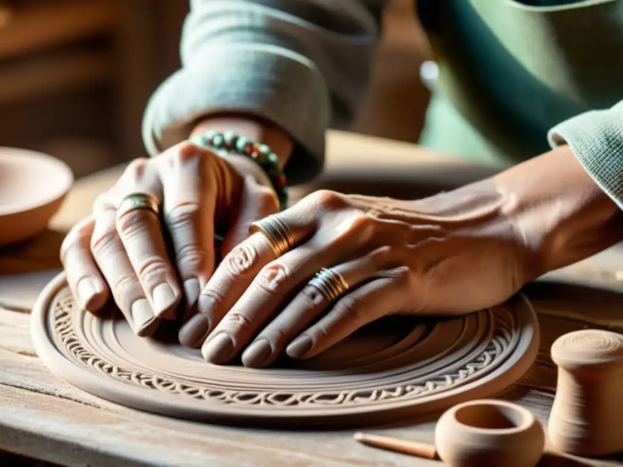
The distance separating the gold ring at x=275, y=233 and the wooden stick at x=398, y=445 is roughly 16 cm.
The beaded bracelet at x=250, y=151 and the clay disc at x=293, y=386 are 25 cm apart.
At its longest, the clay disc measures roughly 27 cm.
